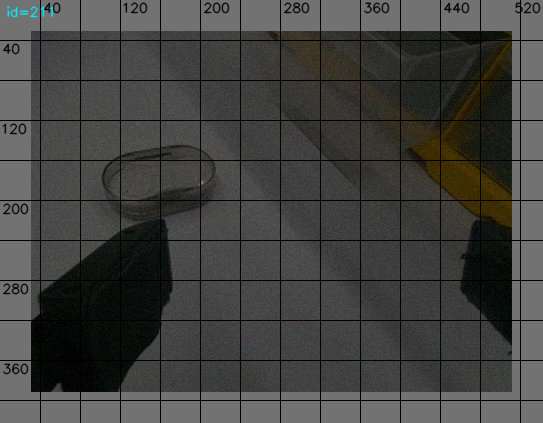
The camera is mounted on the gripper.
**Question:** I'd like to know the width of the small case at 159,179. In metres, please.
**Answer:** 0.063 m

